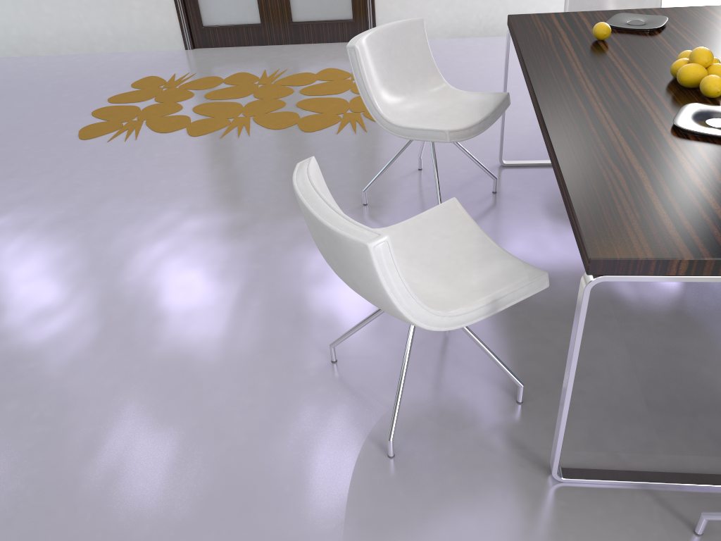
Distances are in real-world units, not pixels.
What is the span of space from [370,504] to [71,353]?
4.40 feet

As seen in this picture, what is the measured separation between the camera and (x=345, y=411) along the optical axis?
2066 mm

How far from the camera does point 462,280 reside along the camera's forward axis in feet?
6.04

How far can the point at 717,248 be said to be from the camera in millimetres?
1341

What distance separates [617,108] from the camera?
6.51ft

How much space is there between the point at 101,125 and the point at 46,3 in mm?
2161

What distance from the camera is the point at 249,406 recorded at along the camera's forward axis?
2113 millimetres

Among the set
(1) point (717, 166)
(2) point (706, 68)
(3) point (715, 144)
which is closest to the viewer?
(1) point (717, 166)

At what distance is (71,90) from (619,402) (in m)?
4.72

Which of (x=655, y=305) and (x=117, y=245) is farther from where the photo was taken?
(x=117, y=245)

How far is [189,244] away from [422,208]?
1.15 m

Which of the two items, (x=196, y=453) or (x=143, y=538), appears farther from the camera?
(x=196, y=453)

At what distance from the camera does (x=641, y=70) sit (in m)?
2.25

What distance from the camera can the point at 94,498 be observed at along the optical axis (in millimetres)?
1861

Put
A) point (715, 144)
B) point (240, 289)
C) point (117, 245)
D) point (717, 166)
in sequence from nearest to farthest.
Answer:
point (717, 166) < point (715, 144) < point (240, 289) < point (117, 245)

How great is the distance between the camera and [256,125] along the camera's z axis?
4128 millimetres

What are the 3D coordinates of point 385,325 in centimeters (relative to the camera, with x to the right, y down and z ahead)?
(10, 21, 240)

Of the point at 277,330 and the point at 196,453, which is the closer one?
the point at 196,453

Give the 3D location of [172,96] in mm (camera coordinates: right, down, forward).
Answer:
(-1414, -1313, 4706)

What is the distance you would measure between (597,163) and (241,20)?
464 cm

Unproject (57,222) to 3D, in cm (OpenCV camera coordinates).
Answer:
(-158, -25, 325)

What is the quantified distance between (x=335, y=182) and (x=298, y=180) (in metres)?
1.71

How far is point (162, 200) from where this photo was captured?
11.0 ft
